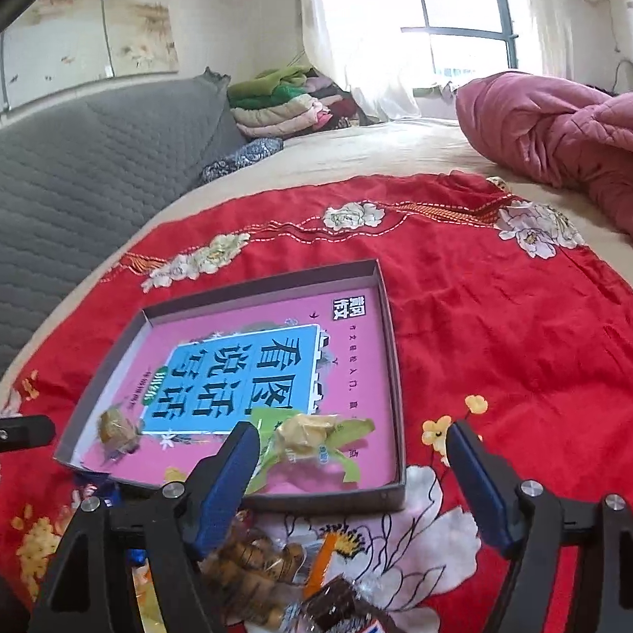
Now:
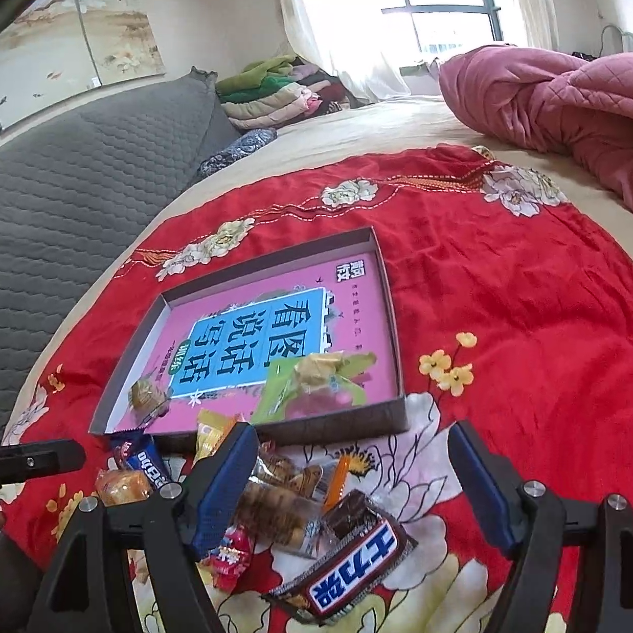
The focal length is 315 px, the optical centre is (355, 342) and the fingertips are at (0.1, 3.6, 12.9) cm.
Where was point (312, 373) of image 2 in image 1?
[298, 440]
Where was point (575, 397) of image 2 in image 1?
[592, 479]
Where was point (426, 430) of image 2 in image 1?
[425, 513]
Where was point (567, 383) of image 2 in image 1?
[584, 463]
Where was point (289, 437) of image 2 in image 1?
[268, 506]
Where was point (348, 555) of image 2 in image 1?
out of view
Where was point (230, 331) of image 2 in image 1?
[211, 364]
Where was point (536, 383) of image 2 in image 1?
[552, 463]
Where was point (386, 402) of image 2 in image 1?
[382, 487]
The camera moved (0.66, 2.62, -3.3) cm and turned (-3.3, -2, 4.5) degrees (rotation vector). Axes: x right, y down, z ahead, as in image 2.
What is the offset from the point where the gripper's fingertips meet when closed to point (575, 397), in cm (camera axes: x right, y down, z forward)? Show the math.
In image 1: (592, 479)
Lens distortion: too large to triangulate
Depth by eye ≈ 16.6 cm
Right of the camera ≈ 14.4 cm
Down from the camera ≈ 3.6 cm
From the fingertips = (right, down, depth) - fingertips = (14.4, 3.6, 16.6) - (0.1, 3.6, 12.9) = (14.3, 0.0, 3.7) cm
Between the fingers? no
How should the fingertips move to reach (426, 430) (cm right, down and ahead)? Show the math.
In image 1: (425, 513)
Lens distortion: too large to triangulate
Depth by eye ≈ 18.9 cm
Right of the camera ≈ 4.5 cm
Down from the camera ≈ 5.5 cm
From the fingertips = (right, down, depth) - fingertips = (4.5, 5.5, 18.9) - (0.1, 3.6, 12.9) = (4.4, 1.9, 6.0) cm
Between the fingers? no
